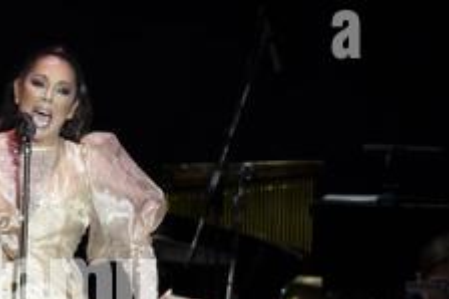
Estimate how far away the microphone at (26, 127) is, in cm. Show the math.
Opposite edges: (25, 112), (25, 142)
Real size parallel to the image plane ≈ 8.1 cm
Size in pixels = 142 − 112 = 30 px
Focal length ≈ 3760 px
Distance = focal length × real size / size in pixels = 3760 × 8.1 / 30 = 1015.2 cm
